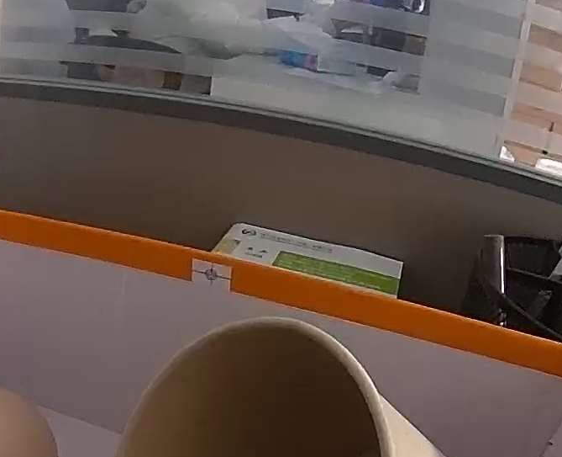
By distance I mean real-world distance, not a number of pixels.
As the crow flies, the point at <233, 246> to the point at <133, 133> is 8.4 cm.
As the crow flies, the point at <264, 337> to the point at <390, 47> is 20.7 cm.
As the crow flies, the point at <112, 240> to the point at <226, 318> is 5.2 cm.
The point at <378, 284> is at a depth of 29.5 cm.
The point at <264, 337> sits 12.6 cm from the camera.
